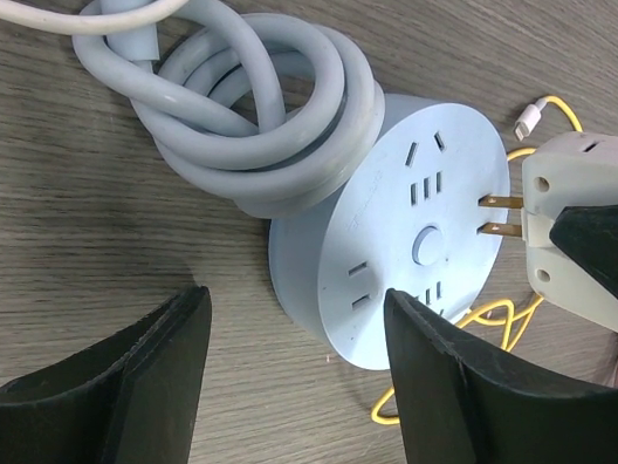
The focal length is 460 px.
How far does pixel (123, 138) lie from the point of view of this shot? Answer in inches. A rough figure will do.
5 in
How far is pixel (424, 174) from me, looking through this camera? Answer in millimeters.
151 mm
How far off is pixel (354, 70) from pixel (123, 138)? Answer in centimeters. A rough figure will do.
7 cm
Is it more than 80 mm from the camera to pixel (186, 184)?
Yes
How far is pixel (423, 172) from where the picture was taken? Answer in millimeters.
150 mm
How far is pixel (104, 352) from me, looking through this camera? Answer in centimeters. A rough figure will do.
9 cm
